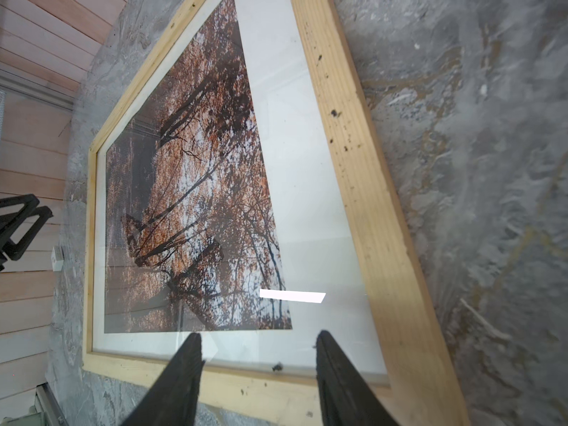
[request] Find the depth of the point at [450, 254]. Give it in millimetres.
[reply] 111 millimetres.
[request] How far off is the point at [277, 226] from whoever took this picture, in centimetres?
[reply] 14.9 centimetres.
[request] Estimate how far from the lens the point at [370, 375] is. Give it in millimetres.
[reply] 114 millimetres.
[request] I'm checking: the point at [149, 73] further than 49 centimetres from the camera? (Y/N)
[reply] N.
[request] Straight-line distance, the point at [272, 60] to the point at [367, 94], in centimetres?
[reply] 7.2 centimetres.
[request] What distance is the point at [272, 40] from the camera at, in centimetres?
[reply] 16.6 centimetres.
